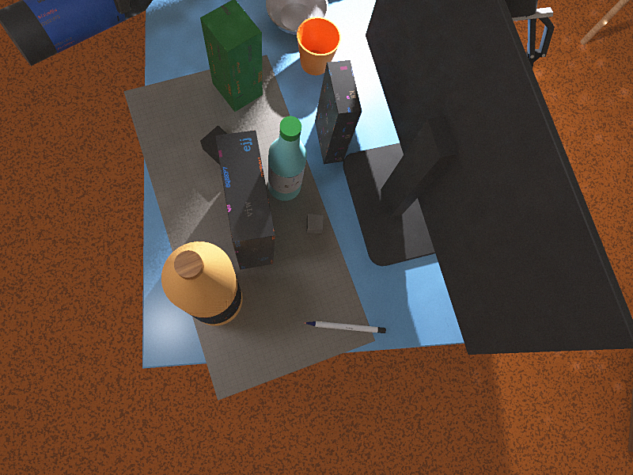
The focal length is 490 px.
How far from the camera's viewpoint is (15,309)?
1617 mm

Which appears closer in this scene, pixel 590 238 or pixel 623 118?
pixel 590 238

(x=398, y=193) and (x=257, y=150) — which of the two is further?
(x=398, y=193)

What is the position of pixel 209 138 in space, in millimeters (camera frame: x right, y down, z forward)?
(-188, -174, 861)

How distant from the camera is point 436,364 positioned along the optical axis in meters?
1.71

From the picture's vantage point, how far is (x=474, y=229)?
63.7cm

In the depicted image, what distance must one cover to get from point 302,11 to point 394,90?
323mm

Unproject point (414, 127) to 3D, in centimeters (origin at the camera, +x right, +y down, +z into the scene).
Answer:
(15.0, -16.8, 75.1)

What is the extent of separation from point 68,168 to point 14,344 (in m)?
0.62

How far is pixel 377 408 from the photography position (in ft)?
5.43

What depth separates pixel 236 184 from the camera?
675mm

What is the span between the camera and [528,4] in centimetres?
64.0

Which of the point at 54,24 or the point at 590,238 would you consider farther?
the point at 54,24

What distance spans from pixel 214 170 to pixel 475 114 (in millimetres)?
486

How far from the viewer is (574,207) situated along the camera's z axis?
442 millimetres

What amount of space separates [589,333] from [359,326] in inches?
16.45

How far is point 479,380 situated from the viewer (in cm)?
171.2
